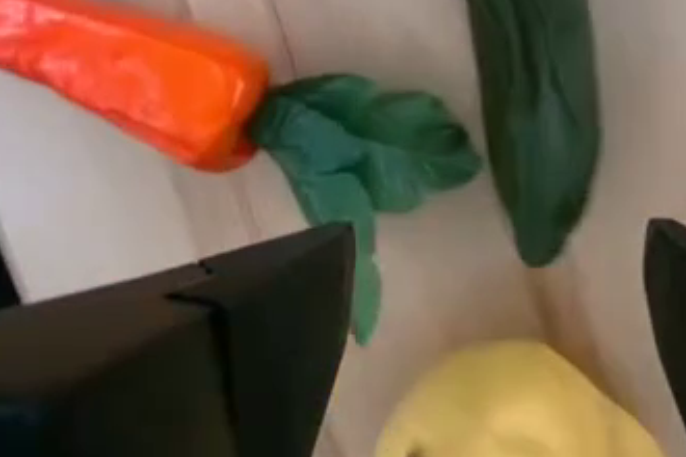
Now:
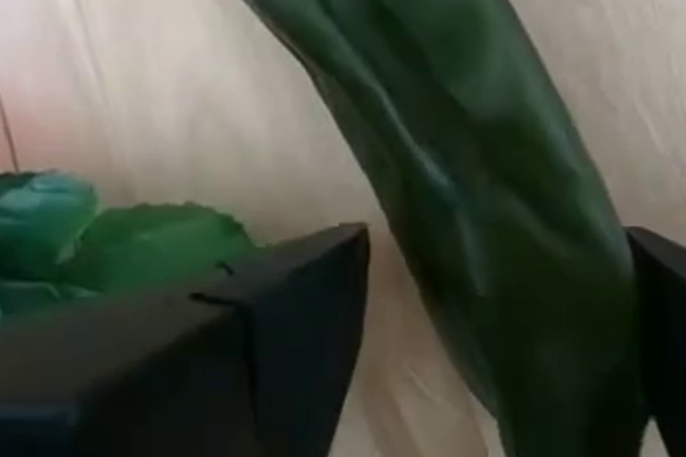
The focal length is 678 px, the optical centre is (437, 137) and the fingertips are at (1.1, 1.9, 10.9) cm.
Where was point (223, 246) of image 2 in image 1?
[431, 113]
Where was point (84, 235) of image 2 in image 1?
[361, 107]
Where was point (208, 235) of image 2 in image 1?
[424, 107]
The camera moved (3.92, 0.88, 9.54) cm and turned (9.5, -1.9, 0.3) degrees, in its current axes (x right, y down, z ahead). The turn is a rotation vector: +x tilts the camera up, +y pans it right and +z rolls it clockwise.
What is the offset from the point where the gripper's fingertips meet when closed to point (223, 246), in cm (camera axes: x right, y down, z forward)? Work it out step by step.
Same point in image 1: (431, 113)
Lens distortion: small
Corrected for the turn = (431, 113) rotated by (-9.5, 1.9, -0.3) degrees = (454, 226)
Shift in x = 454 − 223 = 231 px
Pixels from centre = 454 − 437 = 17 px
Depth = (focal length × move right − pixels from centre × move ahead) / shift = (678 × 3.92 − 17 × 9.54) / 231 = (2657.76 − 162.18) / 231 = 2495.58 / 231 = 10.8 cm
Right of the camera = (x − centre x) × depth / focal length = (223 − 437) × 10.8 / 678 = -3.4 cm
Down from the camera = (y − centre y) × depth / focal length = (246 − 137) × 10.8 / 678 = 1.7 cm
Offset = (right, down, depth) − fingertips = (-3.4, 1.7, 10.8) − (1.1, 1.9, 10.9) = (-4.5, -0.2, -0.1) cm
Between the fingers? maybe
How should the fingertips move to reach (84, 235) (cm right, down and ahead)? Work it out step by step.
Same point in image 1: (361, 107)
Lens distortion: small
Corrected for the turn = (361, 107) rotated by (-9.5, 1.9, -0.3) degrees = (383, 220)
Shift in x = 383 − 84 = 299 px
Pixels from centre = 383 − 437 = -54 px
Depth = (focal length × move right − pixels from centre × move ahead) / shift = (678 × 3.92 − (-54) × 9.54) / 299 = (2657.76 − (-515.16)) / 299 = 3172.92 / 299 = 10.6 cm
Right of the camera = (x − centre x) × depth / focal length = (84 − 437) × 10.6 / 678 = -5.5 cm
Down from the camera = (y − centre y) × depth / focal length = (235 − 137) × 10.6 / 678 = 1.5 cm
Offset = (right, down, depth) − fingertips = (-5.5, 1.5, 10.6) − (1.1, 1.9, 10.9) = (-6.6, -0.4, -0.3) cm
Between the fingers? no
